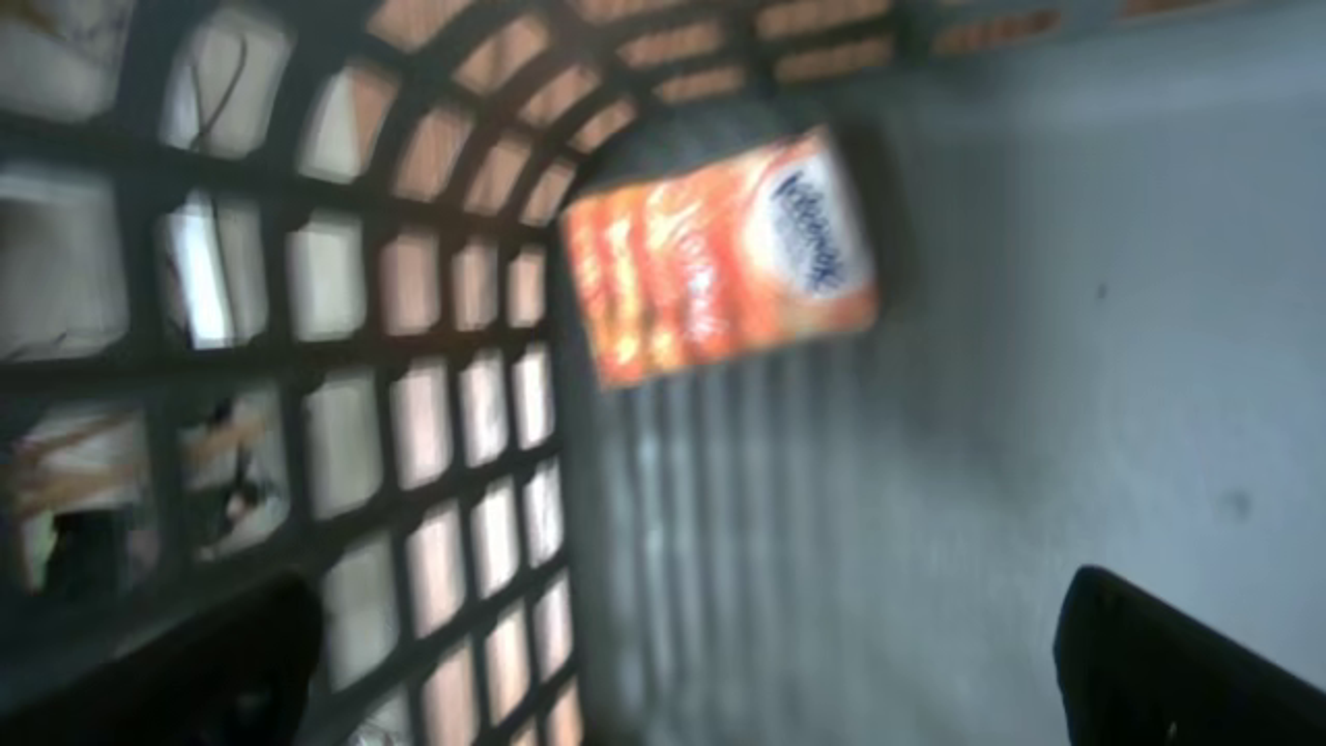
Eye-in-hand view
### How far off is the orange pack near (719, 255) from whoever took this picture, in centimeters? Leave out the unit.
16.9

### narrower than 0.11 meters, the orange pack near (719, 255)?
yes

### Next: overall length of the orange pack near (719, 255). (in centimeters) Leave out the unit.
7.5

